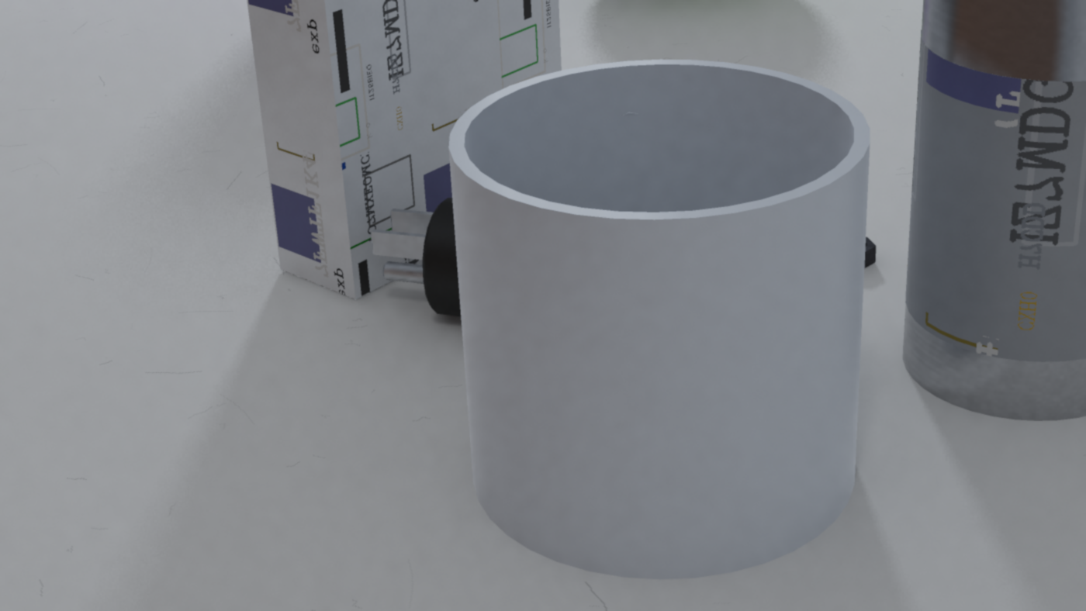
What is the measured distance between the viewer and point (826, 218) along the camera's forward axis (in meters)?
0.32

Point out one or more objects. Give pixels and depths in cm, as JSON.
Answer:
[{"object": "mug", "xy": [665, 322], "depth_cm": 32.0}]

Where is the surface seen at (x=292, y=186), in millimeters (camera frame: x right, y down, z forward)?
(-64, -31, 456)

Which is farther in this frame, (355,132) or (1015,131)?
(355,132)

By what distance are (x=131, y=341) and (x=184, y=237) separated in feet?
0.20

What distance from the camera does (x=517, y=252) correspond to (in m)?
0.33

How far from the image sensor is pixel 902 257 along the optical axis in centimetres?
46.5

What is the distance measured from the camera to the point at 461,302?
0.35m

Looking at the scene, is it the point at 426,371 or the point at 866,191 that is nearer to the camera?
the point at 866,191

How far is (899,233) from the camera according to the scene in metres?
0.48

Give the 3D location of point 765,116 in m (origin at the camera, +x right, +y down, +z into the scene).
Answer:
(0.047, -0.040, 0.376)

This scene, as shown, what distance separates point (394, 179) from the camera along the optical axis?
454 millimetres

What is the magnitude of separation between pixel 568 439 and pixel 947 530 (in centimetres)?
8.1

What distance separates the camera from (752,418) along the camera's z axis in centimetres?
33.2

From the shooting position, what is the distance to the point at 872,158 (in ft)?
1.72

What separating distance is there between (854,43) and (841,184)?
0.991 ft

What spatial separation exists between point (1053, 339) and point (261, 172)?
0.25 metres

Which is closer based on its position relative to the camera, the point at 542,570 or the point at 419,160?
the point at 542,570
